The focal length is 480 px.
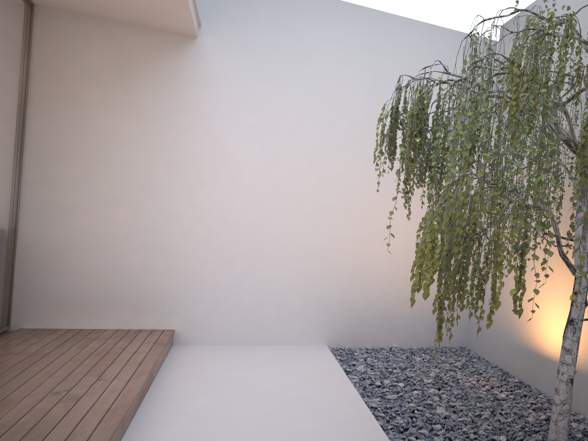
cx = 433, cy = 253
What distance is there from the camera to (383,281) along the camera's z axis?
478cm

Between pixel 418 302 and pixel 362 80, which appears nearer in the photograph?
pixel 362 80

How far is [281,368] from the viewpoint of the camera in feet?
12.3

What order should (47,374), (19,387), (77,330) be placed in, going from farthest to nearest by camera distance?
(77,330) → (47,374) → (19,387)

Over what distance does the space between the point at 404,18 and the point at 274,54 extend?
50.7 inches

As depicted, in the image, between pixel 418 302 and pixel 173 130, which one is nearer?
pixel 173 130

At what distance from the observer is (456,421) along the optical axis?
3.10 meters

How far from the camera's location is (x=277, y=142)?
4.32m

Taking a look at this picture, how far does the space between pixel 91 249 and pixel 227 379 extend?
1671 millimetres

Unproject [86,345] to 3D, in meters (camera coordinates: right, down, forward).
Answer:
(-2.43, 0.66, 3.44)

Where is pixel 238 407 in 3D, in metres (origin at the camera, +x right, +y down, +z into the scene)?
(-1.14, 0.93, 2.91)

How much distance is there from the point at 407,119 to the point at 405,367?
7.77 ft

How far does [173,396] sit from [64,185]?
2074 millimetres

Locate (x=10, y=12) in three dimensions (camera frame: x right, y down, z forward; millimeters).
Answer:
(-2906, -1648, 3305)

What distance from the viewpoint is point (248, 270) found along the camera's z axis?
431cm

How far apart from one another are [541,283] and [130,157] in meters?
3.53

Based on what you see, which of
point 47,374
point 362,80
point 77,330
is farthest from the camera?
point 362,80

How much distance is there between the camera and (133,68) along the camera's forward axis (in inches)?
153

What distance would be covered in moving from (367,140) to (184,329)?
2.32m

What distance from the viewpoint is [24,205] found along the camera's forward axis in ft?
12.1

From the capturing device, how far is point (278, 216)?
4373mm

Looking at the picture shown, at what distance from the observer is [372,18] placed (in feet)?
14.9

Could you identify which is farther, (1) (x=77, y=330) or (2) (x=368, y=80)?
(2) (x=368, y=80)
